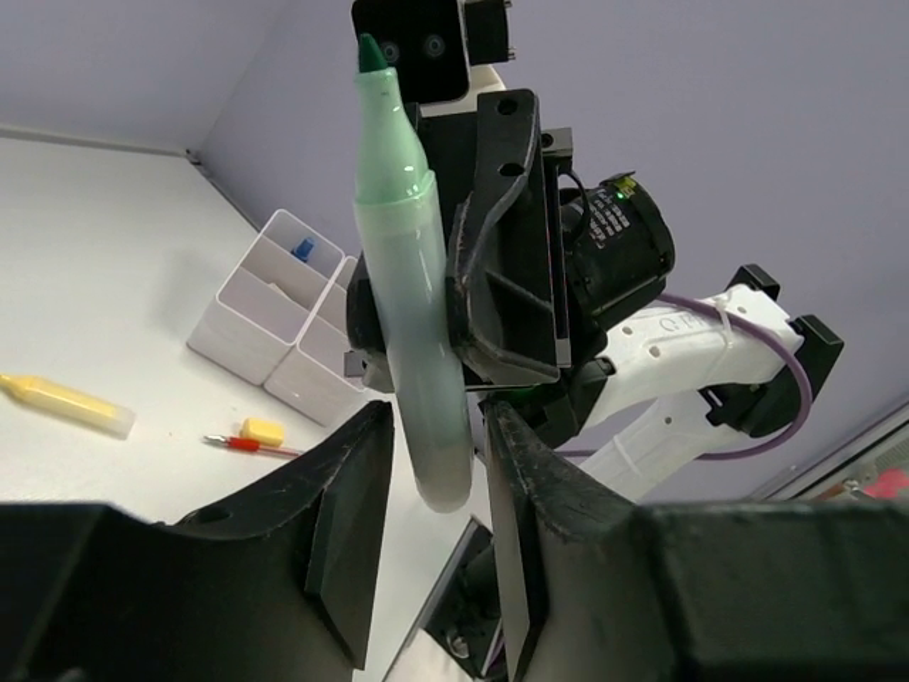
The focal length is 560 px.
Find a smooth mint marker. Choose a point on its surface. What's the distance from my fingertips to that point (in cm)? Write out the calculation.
Where the fingertips would meet: pixel (436, 409), depth ≈ 14.9 cm
Smooth mint marker: pixel (395, 205), depth ≈ 9.6 cm
Forward = object depth - fingertip depth = 9.6 - 14.9 = -5.3 cm
Right of the fingertips ≈ -0.5 cm
Down from the fingertips ≈ -4.1 cm
Total distance = √(forward² + right² + down²) = √((-5.3)² + (-0.5)² + (-4.1)²) = 6.7 cm
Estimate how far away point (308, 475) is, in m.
0.092
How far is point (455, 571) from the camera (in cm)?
62.0
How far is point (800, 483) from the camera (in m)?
0.744
